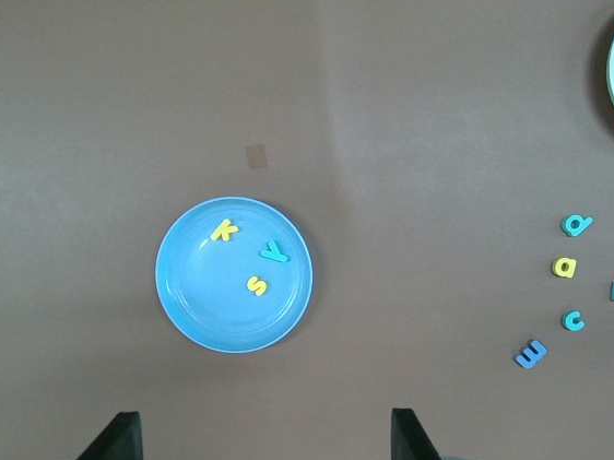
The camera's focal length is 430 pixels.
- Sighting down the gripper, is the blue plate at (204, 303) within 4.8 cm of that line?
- no
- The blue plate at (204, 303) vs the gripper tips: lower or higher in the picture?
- In the picture, the blue plate at (204, 303) appears higher than the gripper tips.
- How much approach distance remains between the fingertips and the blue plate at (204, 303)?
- Still 0.387 m.
